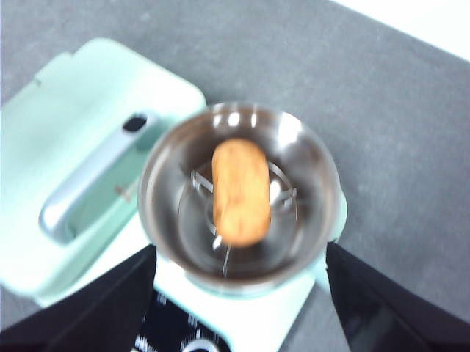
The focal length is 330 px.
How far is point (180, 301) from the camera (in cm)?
29.9
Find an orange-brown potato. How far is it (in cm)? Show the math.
Location: (240, 172)
Opposite edges: (238, 138), (243, 245)
Span in the image = sqrt((243 - 238)^2 + (245 - 138)^2) = 107 px
Real span ≈ 9.2 cm
Depth = focal length * real span / span in the image = 330 * 9.2 / 107 = 28.4 cm
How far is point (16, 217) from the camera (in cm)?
29.3
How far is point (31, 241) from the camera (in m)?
0.285
